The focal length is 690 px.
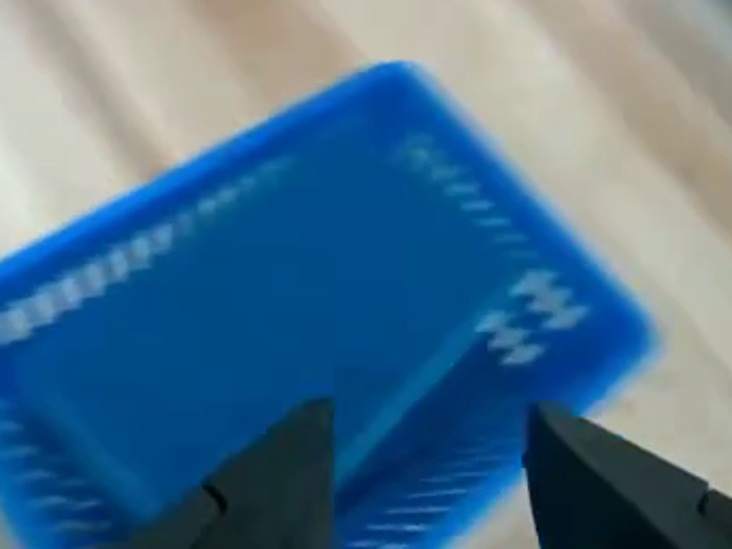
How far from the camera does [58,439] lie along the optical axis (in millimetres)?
154

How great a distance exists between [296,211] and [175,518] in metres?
0.126

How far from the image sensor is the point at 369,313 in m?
0.177

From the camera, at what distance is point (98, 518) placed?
0.145m

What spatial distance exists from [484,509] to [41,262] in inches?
4.66

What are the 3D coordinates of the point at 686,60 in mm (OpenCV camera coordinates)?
(148, -98, 323)

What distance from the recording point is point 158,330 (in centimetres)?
16.7

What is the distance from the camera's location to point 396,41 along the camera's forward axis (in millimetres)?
293

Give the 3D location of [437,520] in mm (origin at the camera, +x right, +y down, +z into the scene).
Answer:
(16, 55, 154)

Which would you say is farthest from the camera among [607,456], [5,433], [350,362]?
[350,362]

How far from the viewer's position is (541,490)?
0.096 metres

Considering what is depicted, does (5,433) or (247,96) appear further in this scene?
(247,96)

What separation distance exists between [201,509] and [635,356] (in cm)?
14.5

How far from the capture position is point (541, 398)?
7.01 inches

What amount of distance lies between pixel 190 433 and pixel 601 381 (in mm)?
105

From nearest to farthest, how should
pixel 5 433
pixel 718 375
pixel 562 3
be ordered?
pixel 5 433, pixel 718 375, pixel 562 3

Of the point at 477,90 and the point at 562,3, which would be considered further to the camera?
the point at 562,3

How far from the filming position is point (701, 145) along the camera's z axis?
0.301 metres

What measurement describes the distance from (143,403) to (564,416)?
101 millimetres

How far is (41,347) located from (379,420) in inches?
3.21

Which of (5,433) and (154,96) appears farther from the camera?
(154,96)

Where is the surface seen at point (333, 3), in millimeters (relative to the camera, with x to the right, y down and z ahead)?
(-14, -113, 295)

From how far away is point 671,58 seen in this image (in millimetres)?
322
